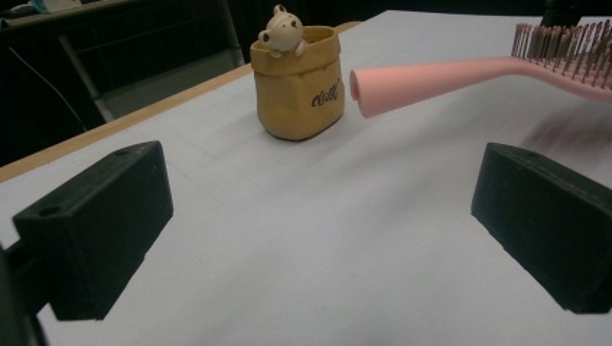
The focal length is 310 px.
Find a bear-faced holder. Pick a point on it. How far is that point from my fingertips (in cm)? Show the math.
Where the fingertips would meet: at (320, 160), depth: about 10.8 cm
Bear-faced holder: at (298, 78), depth: about 24.7 cm
Forward = object depth - fingertip depth = 24.7 - 10.8 = 13.9 cm
Right of the fingertips: about -1.2 cm
Down from the fingertips: about -7.0 cm
Straight-line distance = sqrt(forward^2 + right^2 + down^2) = sqrt(13.9^2 + (-1.2)^2 + (-7.0)^2) = 15.6 cm
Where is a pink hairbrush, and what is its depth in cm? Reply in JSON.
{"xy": [562, 55], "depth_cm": 19.0}
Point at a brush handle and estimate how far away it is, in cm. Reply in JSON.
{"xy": [387, 88], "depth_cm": 18.6}
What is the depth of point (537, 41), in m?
0.195
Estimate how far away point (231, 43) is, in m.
1.763
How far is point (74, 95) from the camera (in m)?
1.364
